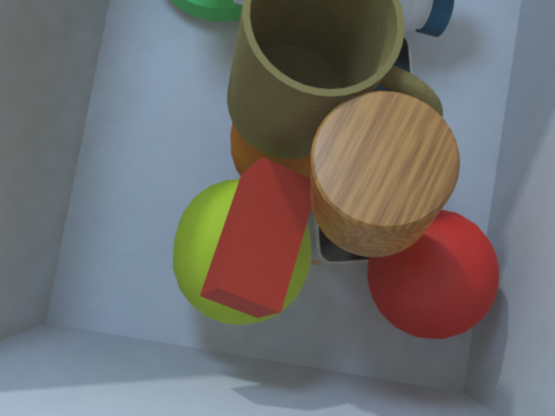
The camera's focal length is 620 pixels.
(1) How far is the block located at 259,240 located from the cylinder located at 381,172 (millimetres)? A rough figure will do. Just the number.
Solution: 68
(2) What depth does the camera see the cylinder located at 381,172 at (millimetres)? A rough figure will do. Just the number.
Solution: 244
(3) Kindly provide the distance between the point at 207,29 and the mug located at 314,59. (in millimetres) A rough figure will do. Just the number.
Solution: 116
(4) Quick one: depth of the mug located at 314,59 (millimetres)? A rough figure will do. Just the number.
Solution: 350
